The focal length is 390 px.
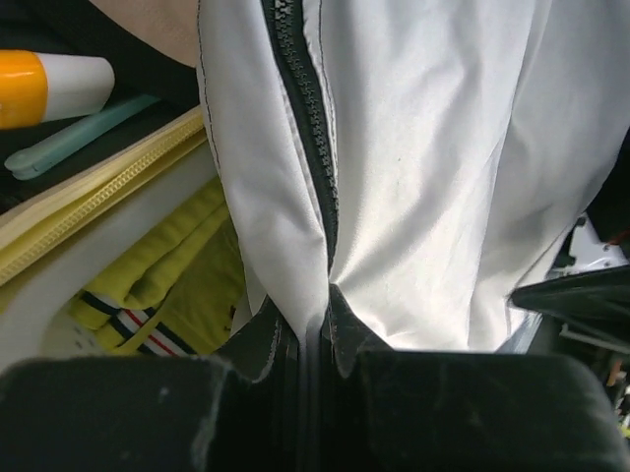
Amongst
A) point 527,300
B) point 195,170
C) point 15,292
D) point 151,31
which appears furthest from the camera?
point 527,300

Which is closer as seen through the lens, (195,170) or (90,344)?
(195,170)

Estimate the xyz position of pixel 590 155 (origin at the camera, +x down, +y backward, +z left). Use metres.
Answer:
(-0.050, -0.230, -0.165)

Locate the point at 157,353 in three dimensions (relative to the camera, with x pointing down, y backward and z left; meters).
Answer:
(0.067, -0.222, 0.092)

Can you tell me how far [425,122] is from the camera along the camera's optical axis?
18.3cm

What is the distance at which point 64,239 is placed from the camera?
0.127 metres

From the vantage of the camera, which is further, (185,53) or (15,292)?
(185,53)

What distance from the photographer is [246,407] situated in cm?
4.3

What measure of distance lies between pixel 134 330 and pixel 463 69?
8.33 inches

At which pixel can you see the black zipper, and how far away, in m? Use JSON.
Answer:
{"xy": [300, 118], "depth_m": 0.115}

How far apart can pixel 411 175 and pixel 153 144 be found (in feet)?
0.369

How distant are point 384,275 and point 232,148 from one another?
0.090 m

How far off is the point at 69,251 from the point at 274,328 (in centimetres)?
8.3

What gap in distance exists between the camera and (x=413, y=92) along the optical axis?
17.8 centimetres

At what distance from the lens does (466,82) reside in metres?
0.192

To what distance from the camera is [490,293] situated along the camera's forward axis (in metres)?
0.250

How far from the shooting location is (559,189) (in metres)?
0.238

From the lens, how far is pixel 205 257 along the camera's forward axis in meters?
0.235
